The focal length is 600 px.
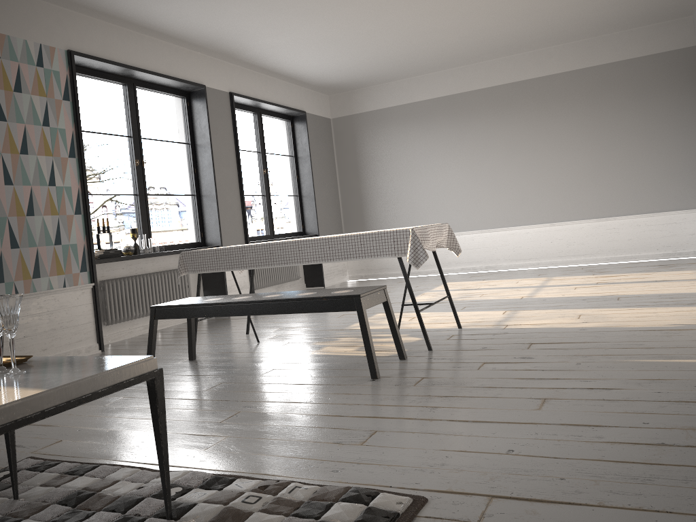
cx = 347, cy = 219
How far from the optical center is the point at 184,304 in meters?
3.83

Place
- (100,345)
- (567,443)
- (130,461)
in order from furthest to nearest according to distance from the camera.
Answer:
(100,345) > (130,461) > (567,443)

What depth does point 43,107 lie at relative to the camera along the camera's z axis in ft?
16.2

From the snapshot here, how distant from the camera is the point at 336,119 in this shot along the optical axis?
31.8 ft

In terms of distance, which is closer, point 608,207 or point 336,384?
point 336,384

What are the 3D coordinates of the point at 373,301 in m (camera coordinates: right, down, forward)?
(0.15, 0.47, 3.44)

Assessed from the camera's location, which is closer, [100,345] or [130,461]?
[130,461]

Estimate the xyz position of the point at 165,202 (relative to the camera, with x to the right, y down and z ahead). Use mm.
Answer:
(-15231, -1477, 50188)

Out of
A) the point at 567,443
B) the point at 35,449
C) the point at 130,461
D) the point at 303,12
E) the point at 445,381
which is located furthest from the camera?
the point at 303,12

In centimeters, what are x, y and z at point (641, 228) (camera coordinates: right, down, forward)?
(381, 11, 782)

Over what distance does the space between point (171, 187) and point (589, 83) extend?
153 feet

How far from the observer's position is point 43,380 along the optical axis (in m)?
1.59

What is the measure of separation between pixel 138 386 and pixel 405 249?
1849mm

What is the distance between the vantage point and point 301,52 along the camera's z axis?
23.8 ft

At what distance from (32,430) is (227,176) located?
438 centimetres

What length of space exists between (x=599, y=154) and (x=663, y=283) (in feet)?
9.36

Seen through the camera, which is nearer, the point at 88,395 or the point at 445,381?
the point at 88,395

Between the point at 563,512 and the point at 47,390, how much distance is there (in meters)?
1.37

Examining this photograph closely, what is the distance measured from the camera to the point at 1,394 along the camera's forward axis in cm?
147

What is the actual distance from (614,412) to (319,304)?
64.1 inches

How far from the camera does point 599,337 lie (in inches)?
143

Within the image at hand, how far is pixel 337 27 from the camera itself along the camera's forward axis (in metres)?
6.50

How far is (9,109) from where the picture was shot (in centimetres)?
466
